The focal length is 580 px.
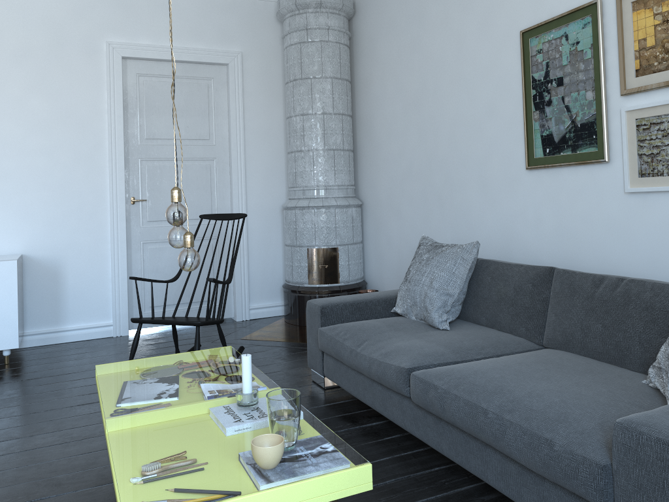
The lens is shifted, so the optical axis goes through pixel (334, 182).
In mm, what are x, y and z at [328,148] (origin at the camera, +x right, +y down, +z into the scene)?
(-48, -292, 4991)

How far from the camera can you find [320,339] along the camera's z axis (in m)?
3.19

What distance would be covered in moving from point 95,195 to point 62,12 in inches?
59.9

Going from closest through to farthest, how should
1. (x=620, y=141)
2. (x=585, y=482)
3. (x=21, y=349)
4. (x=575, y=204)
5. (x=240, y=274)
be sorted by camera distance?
(x=585, y=482) → (x=620, y=141) → (x=575, y=204) → (x=21, y=349) → (x=240, y=274)

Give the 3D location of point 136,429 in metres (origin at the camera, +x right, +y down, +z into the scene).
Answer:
(-2.84, 3.53, 8.24)

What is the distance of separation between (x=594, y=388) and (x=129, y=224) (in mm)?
3966

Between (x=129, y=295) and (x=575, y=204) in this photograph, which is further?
(x=129, y=295)

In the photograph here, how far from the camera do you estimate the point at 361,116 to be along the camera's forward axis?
523cm

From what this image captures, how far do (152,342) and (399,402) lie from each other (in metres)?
2.69

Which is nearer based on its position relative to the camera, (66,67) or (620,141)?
(620,141)

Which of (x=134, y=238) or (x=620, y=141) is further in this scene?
(x=134, y=238)

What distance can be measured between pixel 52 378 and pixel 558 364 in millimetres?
3077

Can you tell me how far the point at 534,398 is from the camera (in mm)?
1937

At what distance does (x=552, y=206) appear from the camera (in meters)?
3.20

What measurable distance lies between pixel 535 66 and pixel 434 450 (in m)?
2.12

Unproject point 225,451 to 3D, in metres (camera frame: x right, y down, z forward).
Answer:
(-1.74, 4.31, 9.22)

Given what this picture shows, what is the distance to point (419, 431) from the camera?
2363 mm

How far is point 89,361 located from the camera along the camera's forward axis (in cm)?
404

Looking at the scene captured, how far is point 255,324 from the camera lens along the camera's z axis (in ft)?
16.6

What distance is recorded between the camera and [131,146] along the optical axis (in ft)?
16.3

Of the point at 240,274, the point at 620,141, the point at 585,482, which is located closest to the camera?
the point at 585,482

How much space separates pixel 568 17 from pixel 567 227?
1.12 metres

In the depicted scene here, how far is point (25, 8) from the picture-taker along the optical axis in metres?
4.61
